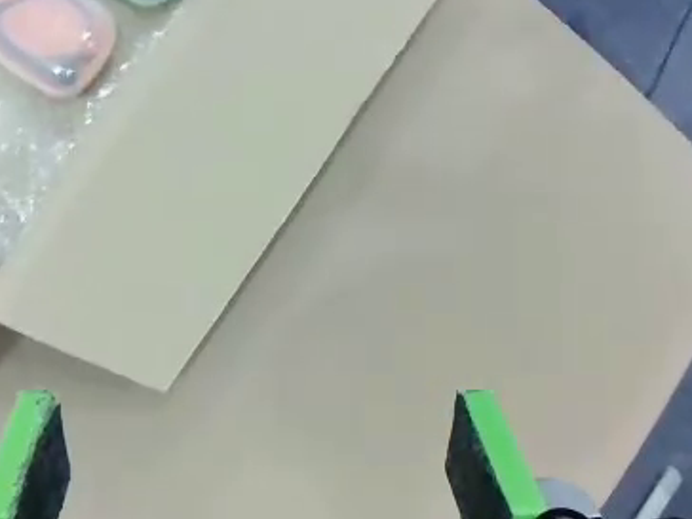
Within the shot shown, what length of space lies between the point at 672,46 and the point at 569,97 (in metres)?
1.291

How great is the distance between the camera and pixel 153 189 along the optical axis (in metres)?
0.336

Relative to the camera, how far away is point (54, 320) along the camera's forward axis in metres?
0.327

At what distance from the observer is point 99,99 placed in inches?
15.18

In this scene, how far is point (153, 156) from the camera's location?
1.080 ft

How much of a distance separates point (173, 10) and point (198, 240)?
14.4cm

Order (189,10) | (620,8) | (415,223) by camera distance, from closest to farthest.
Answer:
(189,10) < (415,223) < (620,8)

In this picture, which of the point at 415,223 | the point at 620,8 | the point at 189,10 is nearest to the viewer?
the point at 189,10

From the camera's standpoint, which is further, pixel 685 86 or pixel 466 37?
pixel 685 86

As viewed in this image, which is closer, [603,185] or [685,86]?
[603,185]

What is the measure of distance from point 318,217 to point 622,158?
0.767 feet

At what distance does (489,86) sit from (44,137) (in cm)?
29.3

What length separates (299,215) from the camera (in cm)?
43.0

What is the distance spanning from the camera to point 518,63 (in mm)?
457

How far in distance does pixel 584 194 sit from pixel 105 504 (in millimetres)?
394

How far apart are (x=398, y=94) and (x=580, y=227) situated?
16.3cm

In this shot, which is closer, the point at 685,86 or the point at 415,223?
the point at 415,223

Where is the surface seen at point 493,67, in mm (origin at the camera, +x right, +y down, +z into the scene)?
(102, -131, 453)

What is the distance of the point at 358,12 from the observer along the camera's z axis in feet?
1.245

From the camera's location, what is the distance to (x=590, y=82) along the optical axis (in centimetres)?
47.1

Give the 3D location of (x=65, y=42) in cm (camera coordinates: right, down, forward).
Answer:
(-16.7, -12.9, 37.2)

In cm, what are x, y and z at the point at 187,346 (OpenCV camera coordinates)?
(-9.2, 5.2, 39.2)

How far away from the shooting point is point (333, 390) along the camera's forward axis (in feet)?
1.447
